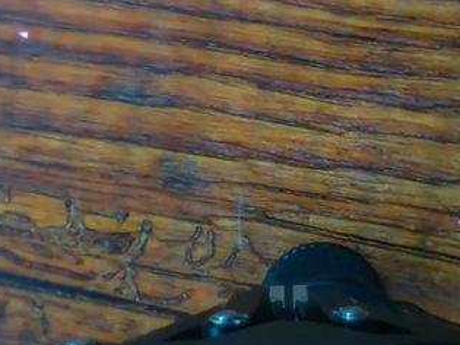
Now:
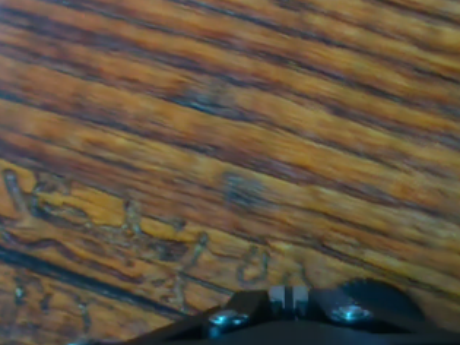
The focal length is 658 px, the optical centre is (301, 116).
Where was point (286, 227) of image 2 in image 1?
[228, 204]
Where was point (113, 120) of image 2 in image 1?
[44, 123]
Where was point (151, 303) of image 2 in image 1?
[105, 297]
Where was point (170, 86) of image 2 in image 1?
[94, 84]
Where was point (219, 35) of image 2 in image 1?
[137, 27]
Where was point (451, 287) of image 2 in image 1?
[399, 241]
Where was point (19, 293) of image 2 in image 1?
out of view
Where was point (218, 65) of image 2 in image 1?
[139, 55]
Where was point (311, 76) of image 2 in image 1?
[232, 54]
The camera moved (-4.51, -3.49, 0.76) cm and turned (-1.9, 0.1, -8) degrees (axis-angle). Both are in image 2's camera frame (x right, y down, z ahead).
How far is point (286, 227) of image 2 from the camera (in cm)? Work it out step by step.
Same point in image 1: (228, 204)
Lens distortion: small
Corrected for the turn = (228, 204) rotated by (1.9, -0.1, 8) degrees = (217, 171)
Shift in x = 217 - 286 = -69 px
Pixels from centre = 217 - 301 = -84 px
Depth = (focal length * move right - pixels from centre * move ahead) / shift = (658 * (-4.51) - (-84) * 0.76) / (-69) = (-2967.58 - (-63.84)) / (-69) = -2903.74 / (-69) = 42.1 cm
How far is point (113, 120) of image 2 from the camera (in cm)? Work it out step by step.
Same point in image 1: (44, 123)
Lens distortion: small
Corrected for the turn = (44, 123) rotated by (1.9, -0.1, 8) degrees = (45, 65)
Shift in x = 45 - 113 = -68 px
Pixels from centre = 45 - 301 = -256 px
Depth = (focal length * move right - pixels from centre * move ahead) / shift = (658 * (-4.51) - (-256) * 0.76) / (-68) = (-2967.58 - (-194.56)) / (-68) = -2773.02 / (-68) = 40.8 cm
